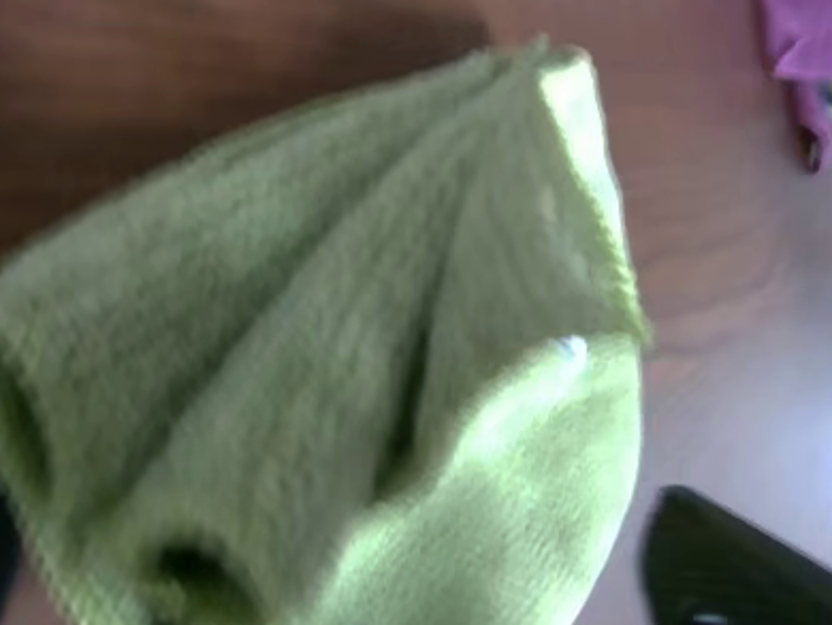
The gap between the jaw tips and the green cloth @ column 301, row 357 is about 26 millimeters.
